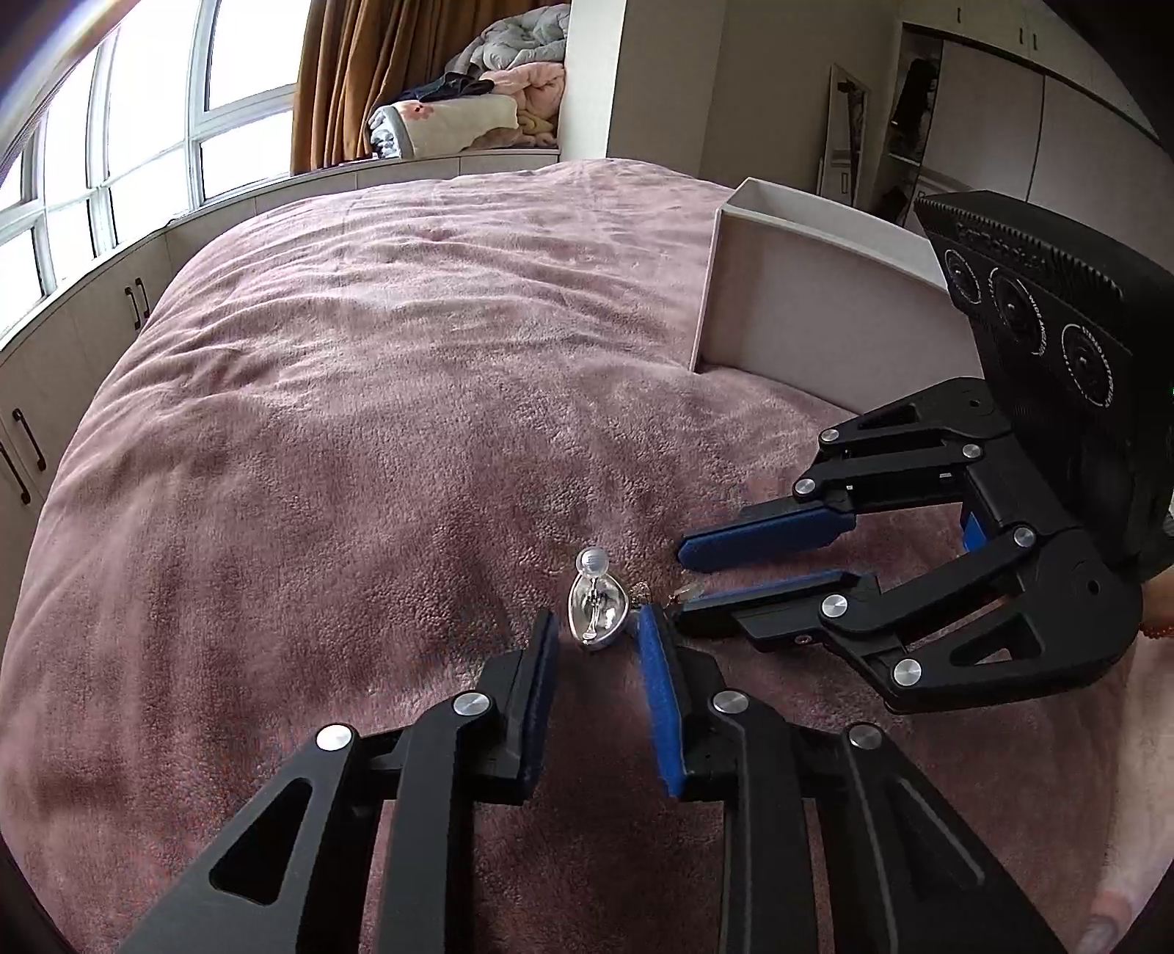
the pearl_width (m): 0.018
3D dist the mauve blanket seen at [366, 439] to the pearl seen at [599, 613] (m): 0.108
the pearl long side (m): 0.029
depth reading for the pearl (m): 0.125
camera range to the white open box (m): 0.202
